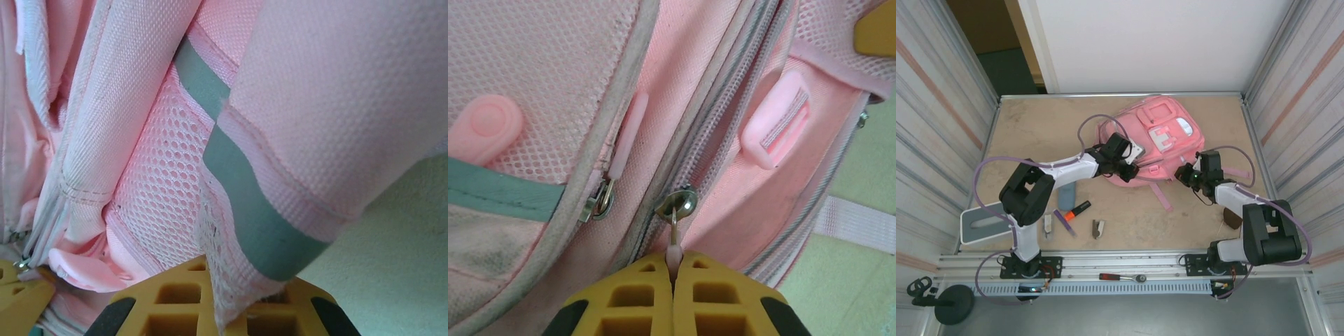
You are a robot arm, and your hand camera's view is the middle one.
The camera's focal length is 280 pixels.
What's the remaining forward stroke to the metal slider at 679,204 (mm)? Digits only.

8

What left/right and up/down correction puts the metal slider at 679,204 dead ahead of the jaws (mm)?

right 1, then up 21

